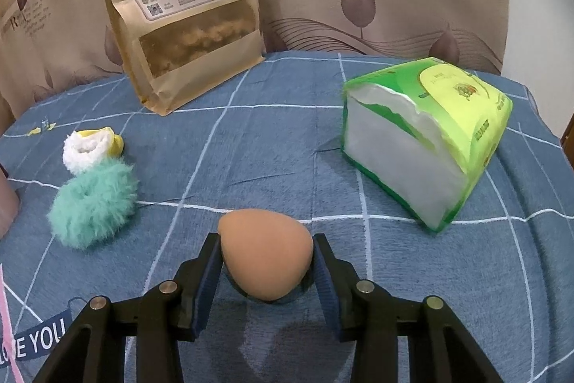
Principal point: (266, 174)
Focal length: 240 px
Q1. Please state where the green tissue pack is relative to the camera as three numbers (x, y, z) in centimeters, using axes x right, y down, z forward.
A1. (7.7, -1.6, 10.1)

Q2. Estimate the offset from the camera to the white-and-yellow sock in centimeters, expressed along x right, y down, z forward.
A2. (-14.9, -2.5, 16.4)

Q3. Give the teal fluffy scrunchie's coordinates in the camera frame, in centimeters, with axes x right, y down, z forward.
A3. (-12.1, 1.6, 14.1)

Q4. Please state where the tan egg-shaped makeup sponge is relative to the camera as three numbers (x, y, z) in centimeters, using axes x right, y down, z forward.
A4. (0.0, 3.6, 10.0)

